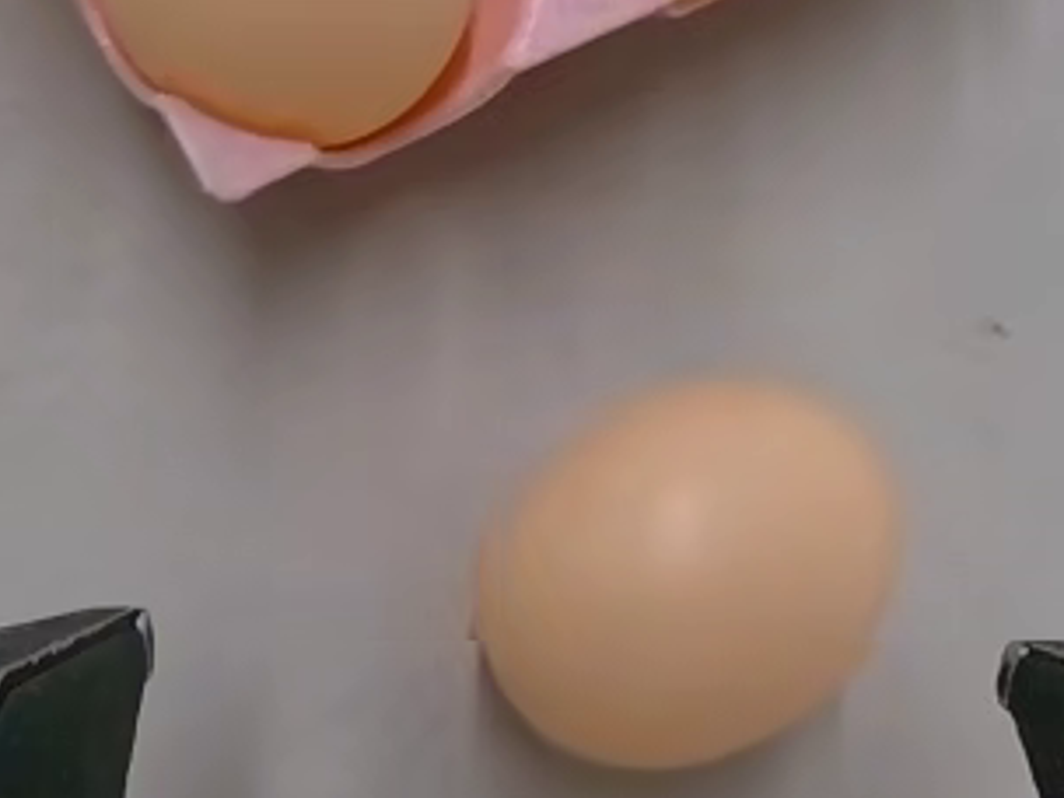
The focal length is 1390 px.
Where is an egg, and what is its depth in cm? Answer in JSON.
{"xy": [684, 582], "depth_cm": 13.5}
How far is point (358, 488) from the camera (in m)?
0.156
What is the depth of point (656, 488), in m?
0.138
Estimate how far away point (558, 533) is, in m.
0.141
